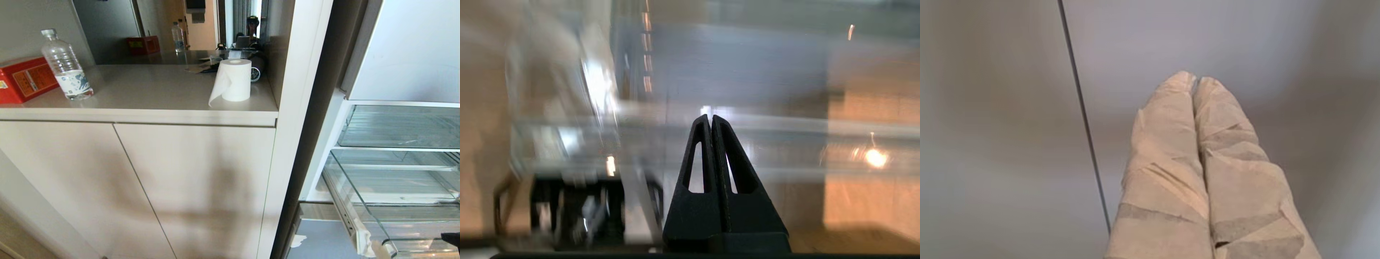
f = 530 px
closer to camera (pixel (1139, 91) vs pixel (1075, 169)): Pixel (1139, 91)
shallower of pixel (1113, 40) and pixel (1033, 145): Pixel (1113, 40)
pixel (949, 127) camera depth: 59.5 centimeters
distance from camera to pixel (1377, 163): 70.2 centimeters
